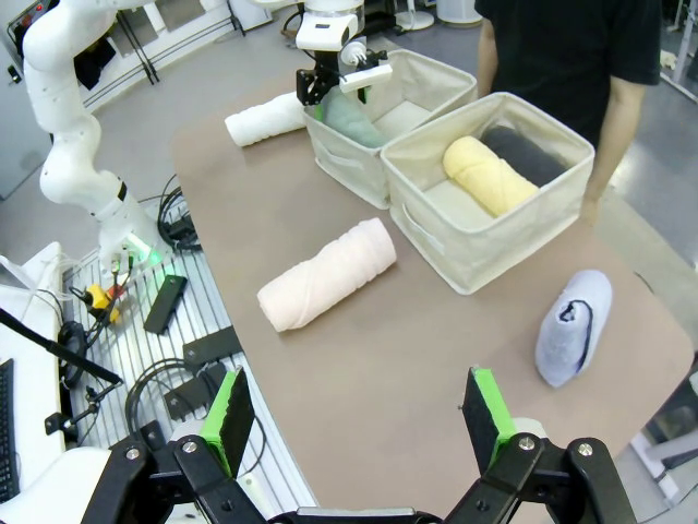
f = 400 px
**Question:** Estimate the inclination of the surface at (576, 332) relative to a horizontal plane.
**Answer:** 80°

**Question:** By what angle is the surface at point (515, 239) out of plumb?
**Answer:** 2°

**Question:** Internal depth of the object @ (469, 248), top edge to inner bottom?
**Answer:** 13.9cm

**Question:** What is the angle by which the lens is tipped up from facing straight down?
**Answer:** 35°

